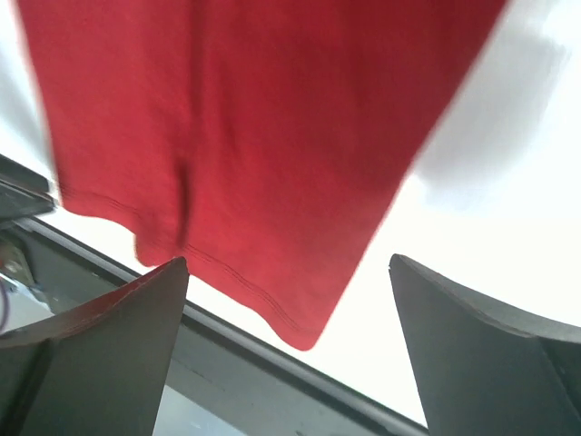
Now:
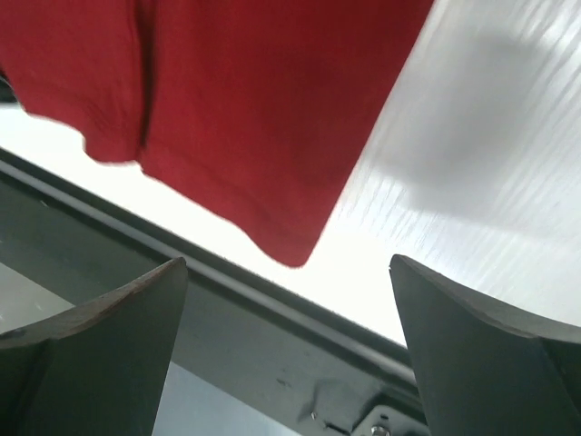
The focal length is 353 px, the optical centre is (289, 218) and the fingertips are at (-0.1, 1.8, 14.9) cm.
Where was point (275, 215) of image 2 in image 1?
[288, 310]
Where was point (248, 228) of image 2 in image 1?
[268, 318]
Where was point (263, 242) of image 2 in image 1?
[279, 329]
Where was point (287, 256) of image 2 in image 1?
[297, 342]
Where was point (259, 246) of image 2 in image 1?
[276, 332]
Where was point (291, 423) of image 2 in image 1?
out of view
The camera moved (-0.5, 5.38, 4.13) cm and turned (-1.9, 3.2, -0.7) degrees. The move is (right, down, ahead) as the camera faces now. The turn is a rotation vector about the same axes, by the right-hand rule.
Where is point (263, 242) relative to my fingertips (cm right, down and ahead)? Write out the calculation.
Match in image 1: (279, 329)
Lens distortion: small
Without the rotation = (279, 329) rotated by (1.9, -3.2, 0.7) degrees = (258, 316)
Parallax in y = 316 - 242 = 74 px
Pixels from centre = 316 - 218 = 98 px
Depth = (focal length * move down - pixels from centre * move ahead) / parallax = (353 * 5.38 - 98 * 4.13) / 74 = (1899.14 - 404.74) / 74 = 1494.4 / 74 = 20.2 cm
Right of the camera = (x - centre x) * depth / focal length = (263 - 289) * 20.2 / 353 = -1.5 cm
Down from the camera = (y - centre y) * depth / focal length = (242 - 218) * 20.2 / 353 = 1.4 cm
Offset = (right, down, depth) - fingertips = (-1.5, 1.4, 20.2) - (-0.1, 1.8, 14.9) = (-1.4, -0.4, 5.3) cm
If I closed now, would that point be between the fingertips? no
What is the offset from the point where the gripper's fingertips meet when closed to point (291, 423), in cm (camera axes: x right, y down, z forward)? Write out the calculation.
Match in image 1: out of view, so can't triangulate
Depth: about 31.7 cm
Right of the camera: about 0.2 cm
Down from the camera: about 18.7 cm
Offset = (right, down, depth) - fingertips = (0.2, 18.7, 31.7) - (-0.1, 1.8, 14.9) = (0.3, 16.9, 16.8) cm
If I closed now, would that point be between the fingertips? no
